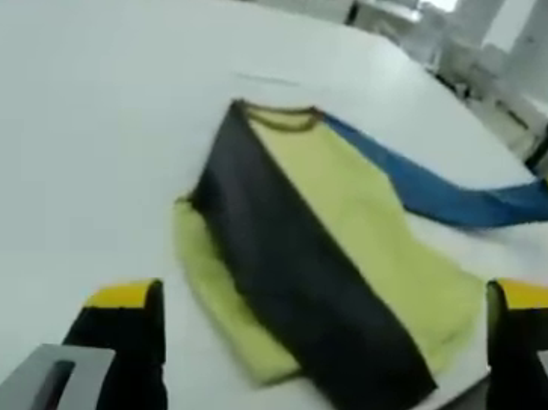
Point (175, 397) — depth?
199 mm
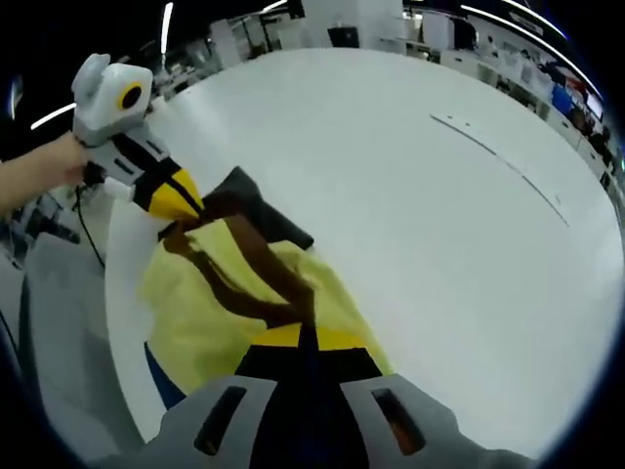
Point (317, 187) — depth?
204 mm
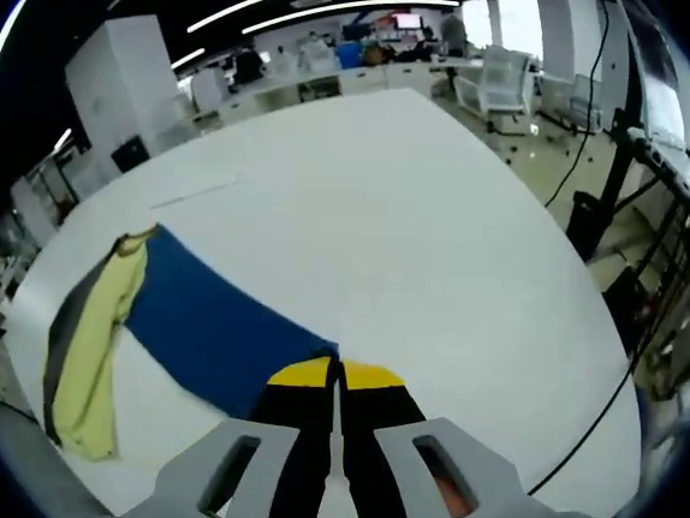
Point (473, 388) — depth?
147 mm
